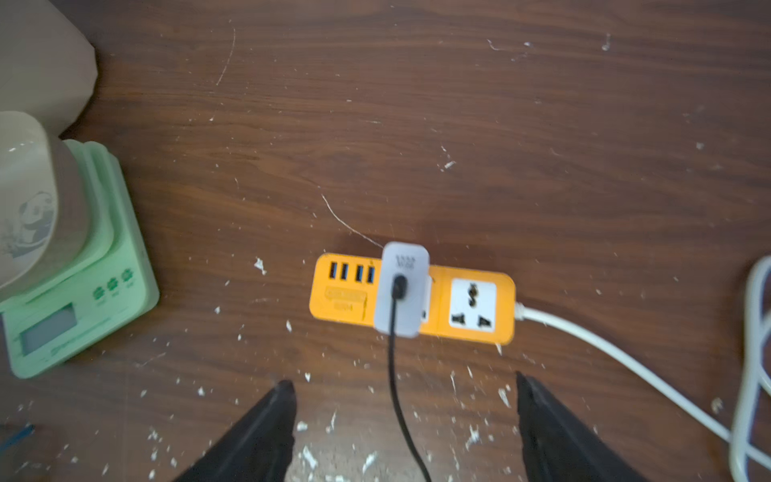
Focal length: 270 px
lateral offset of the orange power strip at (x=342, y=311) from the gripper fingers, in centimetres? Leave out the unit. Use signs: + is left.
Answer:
+5.0
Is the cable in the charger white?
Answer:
No, the cable plugged into the charger is black.
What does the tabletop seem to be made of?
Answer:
Dark brown wood
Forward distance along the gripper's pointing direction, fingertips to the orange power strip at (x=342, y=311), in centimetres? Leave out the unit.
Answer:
10.7
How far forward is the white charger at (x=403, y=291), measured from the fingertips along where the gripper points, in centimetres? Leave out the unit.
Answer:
6.9
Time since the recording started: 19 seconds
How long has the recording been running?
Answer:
19 seconds
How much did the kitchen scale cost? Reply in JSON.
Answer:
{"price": null, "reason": "can't tell from the photo"}
